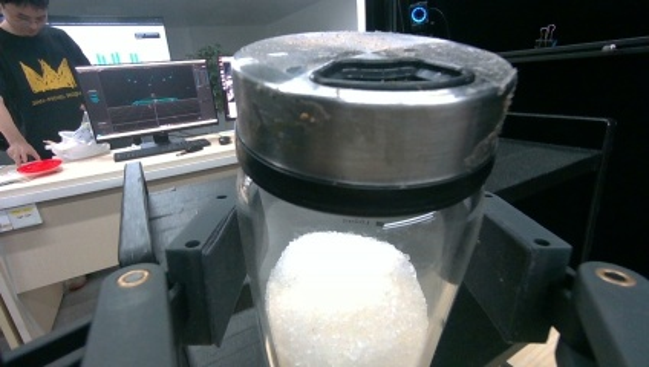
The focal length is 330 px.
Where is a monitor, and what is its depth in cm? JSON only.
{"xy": [149, 100], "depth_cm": 157.8}
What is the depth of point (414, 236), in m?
0.070
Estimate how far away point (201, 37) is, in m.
3.940
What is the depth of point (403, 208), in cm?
6.4
